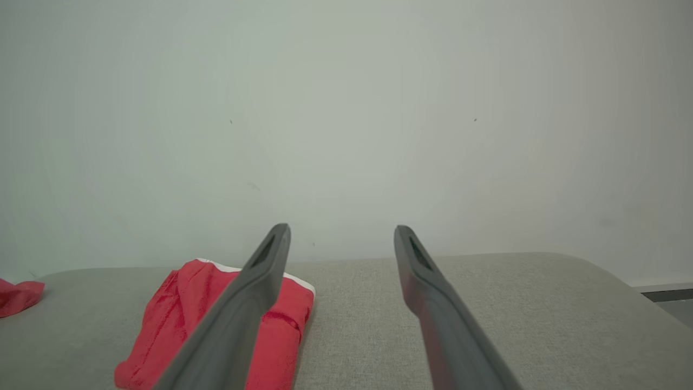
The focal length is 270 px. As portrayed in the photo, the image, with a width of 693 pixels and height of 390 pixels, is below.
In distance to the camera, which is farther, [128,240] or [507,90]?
[128,240]

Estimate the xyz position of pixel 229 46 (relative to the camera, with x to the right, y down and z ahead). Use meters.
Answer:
(-0.260, -0.378, 0.584)

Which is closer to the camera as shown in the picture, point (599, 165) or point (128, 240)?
point (599, 165)

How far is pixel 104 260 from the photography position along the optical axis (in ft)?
2.646

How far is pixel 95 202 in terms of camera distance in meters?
0.738

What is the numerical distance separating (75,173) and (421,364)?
98.5cm

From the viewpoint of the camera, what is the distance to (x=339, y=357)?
25.9cm

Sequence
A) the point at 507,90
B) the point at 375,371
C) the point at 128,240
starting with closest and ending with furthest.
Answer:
the point at 375,371, the point at 507,90, the point at 128,240

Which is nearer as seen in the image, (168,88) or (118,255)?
(168,88)

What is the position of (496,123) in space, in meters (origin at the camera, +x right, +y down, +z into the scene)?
(0.322, -0.200, 0.569)

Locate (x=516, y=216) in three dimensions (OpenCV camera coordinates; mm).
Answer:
(402, 2, 629)

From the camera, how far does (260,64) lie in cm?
58.9

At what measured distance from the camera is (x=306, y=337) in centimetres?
28.7

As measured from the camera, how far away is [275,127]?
62.5cm

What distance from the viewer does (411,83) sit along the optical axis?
1.857ft

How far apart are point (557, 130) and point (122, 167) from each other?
1.057 m

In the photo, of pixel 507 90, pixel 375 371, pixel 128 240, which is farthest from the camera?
pixel 128 240

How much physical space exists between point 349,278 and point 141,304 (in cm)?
32.2

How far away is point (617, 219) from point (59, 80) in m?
1.418

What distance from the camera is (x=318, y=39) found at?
56.1cm

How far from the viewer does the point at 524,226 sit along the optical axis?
24.98 inches

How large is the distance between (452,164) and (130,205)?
2.801 feet

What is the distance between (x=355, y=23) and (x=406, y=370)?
2.030 ft
